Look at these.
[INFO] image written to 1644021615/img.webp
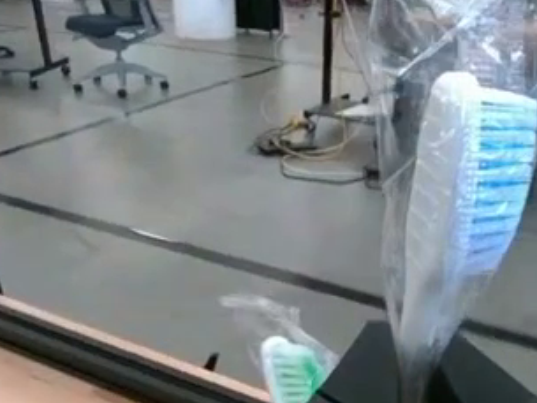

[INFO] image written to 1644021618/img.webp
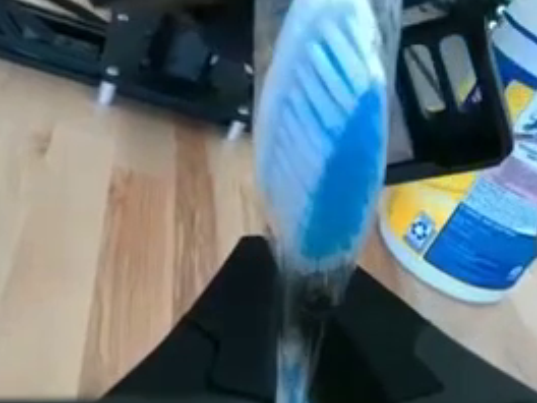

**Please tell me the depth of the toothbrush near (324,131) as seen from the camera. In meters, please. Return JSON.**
{"result_m": 0.08}

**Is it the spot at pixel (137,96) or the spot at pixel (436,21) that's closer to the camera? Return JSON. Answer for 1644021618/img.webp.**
{"result": "spot at pixel (436,21)"}

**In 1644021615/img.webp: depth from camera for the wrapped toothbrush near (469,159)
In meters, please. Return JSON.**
{"result_m": 0.08}

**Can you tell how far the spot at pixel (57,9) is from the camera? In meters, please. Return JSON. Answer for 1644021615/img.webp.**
{"result_m": 5.63}

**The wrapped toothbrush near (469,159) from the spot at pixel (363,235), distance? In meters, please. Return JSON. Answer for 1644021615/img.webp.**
{"result_m": 2.41}

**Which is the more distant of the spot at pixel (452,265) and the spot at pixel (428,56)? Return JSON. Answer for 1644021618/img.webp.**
{"result": "spot at pixel (452,265)"}

